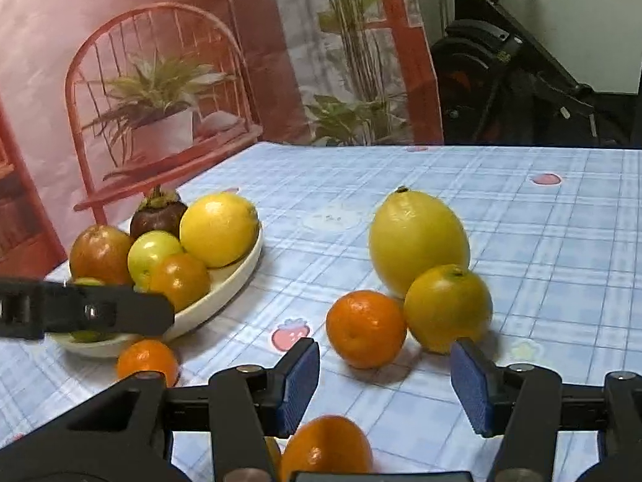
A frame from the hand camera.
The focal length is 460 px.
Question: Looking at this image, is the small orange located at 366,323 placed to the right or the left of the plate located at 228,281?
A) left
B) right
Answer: B

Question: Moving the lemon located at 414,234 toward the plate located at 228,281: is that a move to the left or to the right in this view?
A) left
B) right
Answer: A

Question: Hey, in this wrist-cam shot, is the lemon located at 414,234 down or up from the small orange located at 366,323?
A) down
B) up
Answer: B

